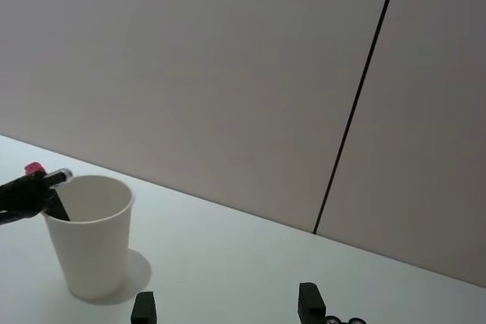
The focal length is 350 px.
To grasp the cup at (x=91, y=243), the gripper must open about 7.5 cm.
